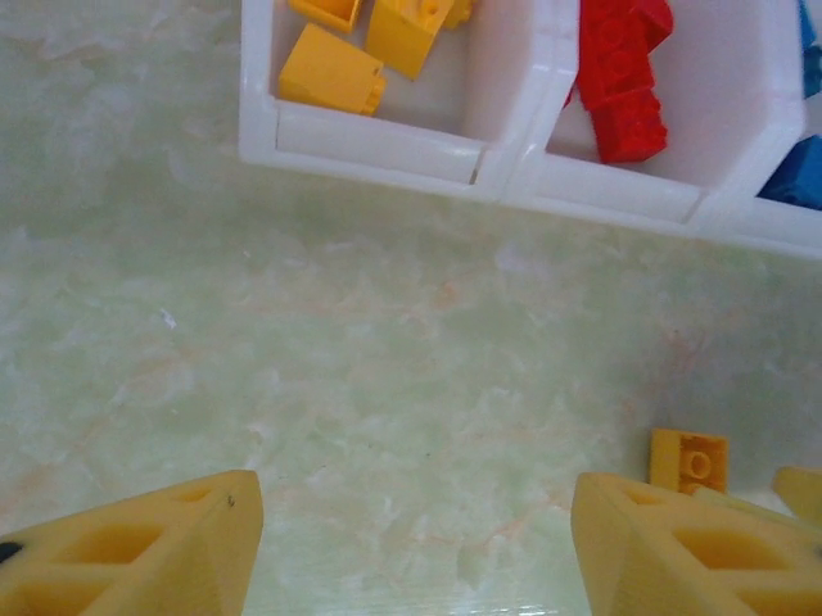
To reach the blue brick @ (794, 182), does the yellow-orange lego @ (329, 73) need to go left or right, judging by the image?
Right.
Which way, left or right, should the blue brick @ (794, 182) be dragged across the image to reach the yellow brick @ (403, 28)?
Left.
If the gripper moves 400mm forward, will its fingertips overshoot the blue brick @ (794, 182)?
Yes.
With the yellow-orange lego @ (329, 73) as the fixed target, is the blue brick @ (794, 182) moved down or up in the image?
Up.
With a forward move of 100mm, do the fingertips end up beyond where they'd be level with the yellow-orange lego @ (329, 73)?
No.
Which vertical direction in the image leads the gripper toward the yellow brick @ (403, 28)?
Up.
